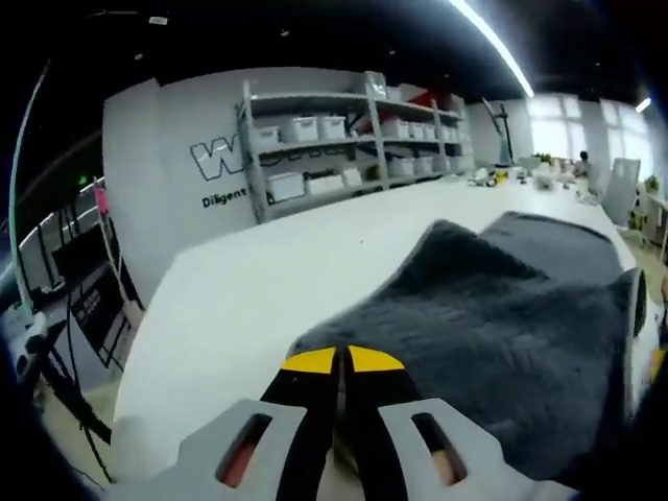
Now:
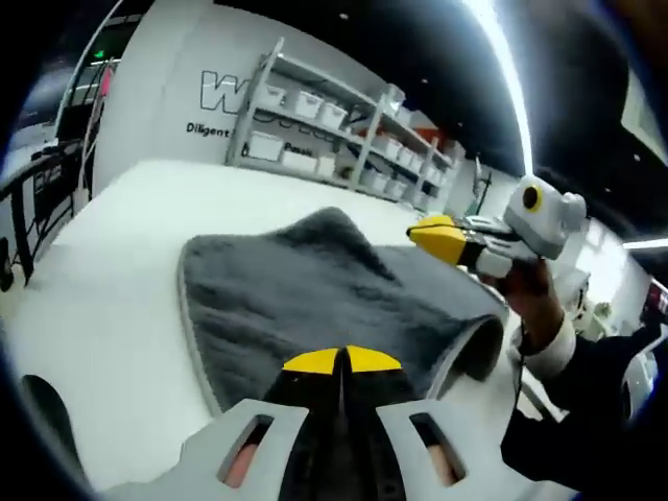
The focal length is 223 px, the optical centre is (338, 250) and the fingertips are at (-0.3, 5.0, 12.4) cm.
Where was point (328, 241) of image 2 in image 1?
[455, 266]
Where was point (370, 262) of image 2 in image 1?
[510, 268]
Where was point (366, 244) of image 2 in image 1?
[495, 246]
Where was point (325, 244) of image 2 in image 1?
[454, 273]
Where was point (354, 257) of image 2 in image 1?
[491, 270]
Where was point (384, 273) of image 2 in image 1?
[527, 273]
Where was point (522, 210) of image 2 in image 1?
out of view
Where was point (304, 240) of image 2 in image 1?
[427, 279]
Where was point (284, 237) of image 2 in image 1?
[399, 286]
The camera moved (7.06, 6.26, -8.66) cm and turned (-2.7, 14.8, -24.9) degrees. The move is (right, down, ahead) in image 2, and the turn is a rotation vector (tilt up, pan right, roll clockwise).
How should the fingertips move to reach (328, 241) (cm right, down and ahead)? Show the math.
Same point in image 1: (455, 266)
Lens distortion: too large to triangulate
Depth by eye: about 34.2 cm
Right of the camera = (x - centre x) * depth / focal length = (328 - 338) * 34.2 / 223 = -1.5 cm
Down from the camera = (y - centre y) * depth / focal length = (241 - 250) * 34.2 / 223 = -1.4 cm
From the fingertips = (right, down, depth) - fingertips = (-1.5, -1.4, 34.2) - (-0.3, 5.0, 12.4) = (-1.2, -6.4, 21.8) cm
Is that point where the fingertips would close? no
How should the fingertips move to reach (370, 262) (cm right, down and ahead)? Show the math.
Same point in image 1: (510, 268)
Lens distortion: too large to triangulate
Depth by eye: about 32.8 cm
Right of the camera = (x - centre x) * depth / focal length = (370 - 338) * 32.8 / 223 = 4.7 cm
Down from the camera = (y - centre y) * depth / focal length = (262 - 250) * 32.8 / 223 = 1.8 cm
From the fingertips = (right, down, depth) - fingertips = (4.7, 1.8, 32.8) - (-0.3, 5.0, 12.4) = (5.0, -3.2, 20.4) cm
Is that point where the fingertips would close? no
